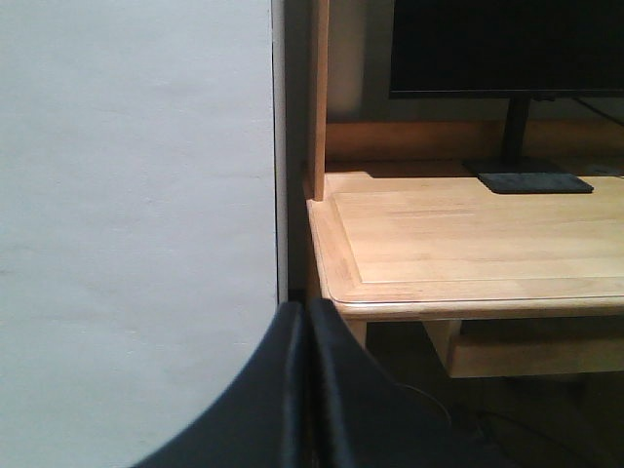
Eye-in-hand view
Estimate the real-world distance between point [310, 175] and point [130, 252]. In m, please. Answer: I'd say 0.328 meters.
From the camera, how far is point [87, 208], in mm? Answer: That's 772 millimeters.
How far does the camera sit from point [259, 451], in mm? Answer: Approximately 60 millimeters.
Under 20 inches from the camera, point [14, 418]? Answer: Nope
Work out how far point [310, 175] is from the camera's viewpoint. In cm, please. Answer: 82.4 centimeters from the camera.
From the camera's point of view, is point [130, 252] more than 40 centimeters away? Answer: Yep
